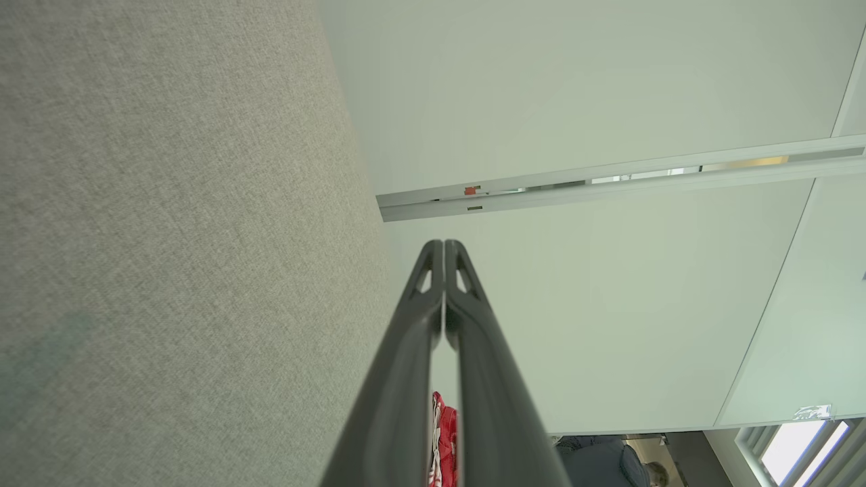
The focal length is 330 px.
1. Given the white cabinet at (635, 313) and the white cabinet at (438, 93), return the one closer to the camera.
The white cabinet at (438, 93).
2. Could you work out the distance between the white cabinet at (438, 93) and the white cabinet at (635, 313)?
30.7 inches.
